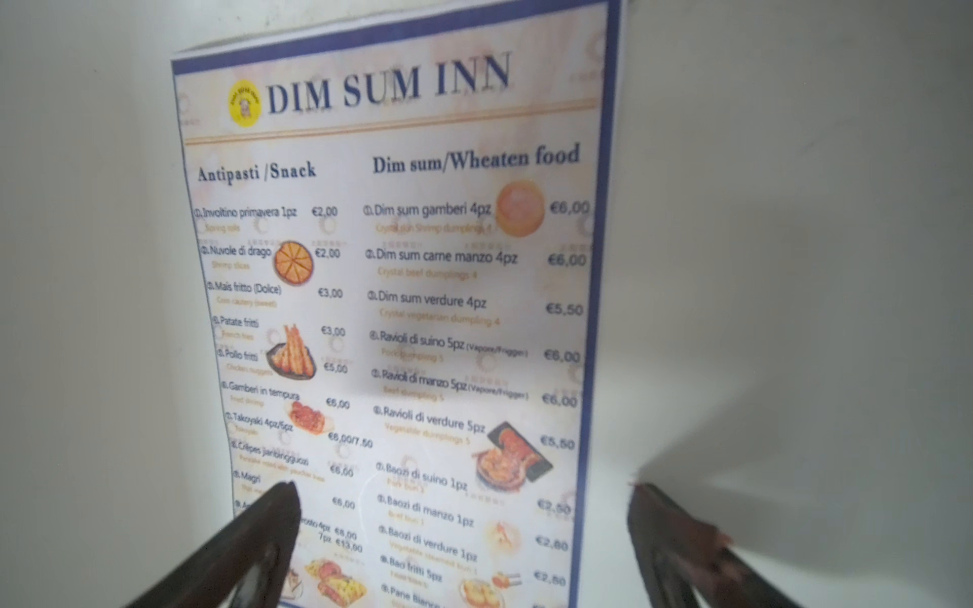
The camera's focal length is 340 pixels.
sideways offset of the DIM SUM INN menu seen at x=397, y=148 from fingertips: Left 21 mm
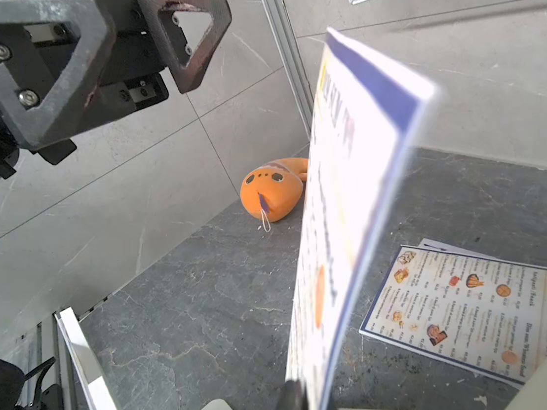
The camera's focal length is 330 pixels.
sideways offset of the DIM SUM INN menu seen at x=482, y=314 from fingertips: Right 192 mm
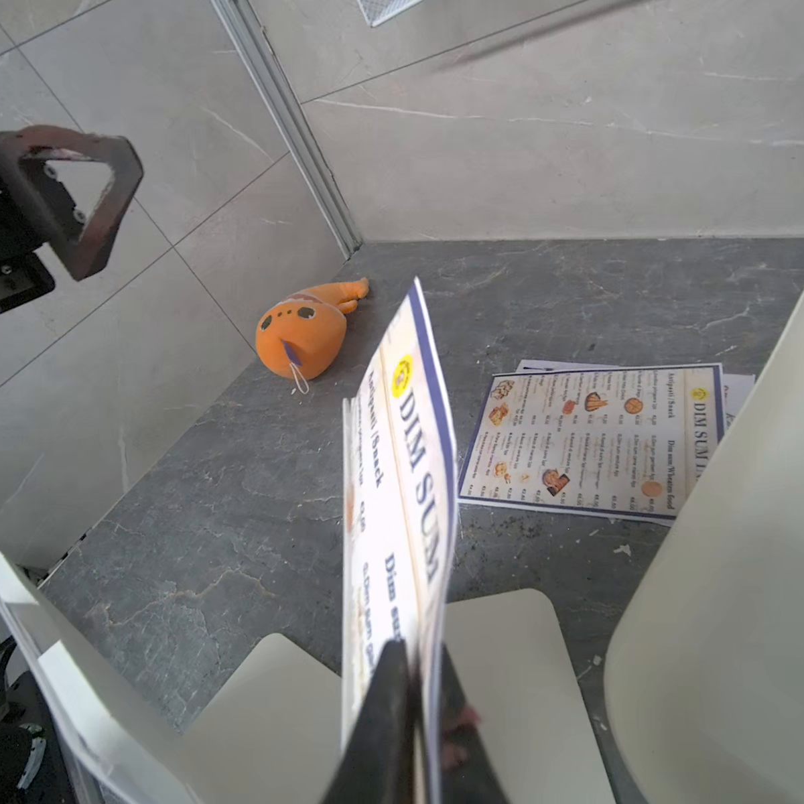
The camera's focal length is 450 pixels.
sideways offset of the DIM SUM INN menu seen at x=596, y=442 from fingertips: Right 147 mm
